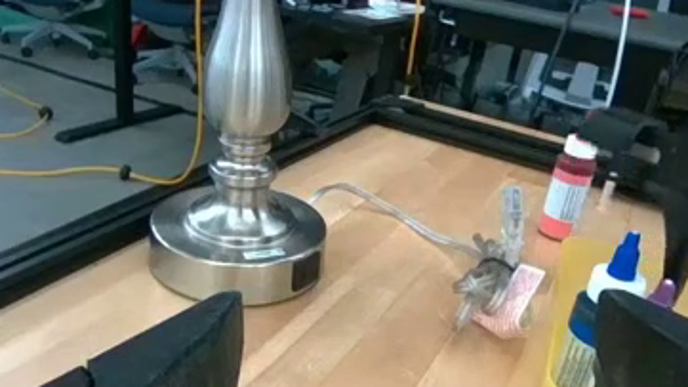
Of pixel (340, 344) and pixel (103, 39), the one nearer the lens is pixel (340, 344).
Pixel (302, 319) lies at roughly 40 centimetres from the camera.
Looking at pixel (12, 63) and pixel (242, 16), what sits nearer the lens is pixel (242, 16).
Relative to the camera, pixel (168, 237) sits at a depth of 41 centimetres.
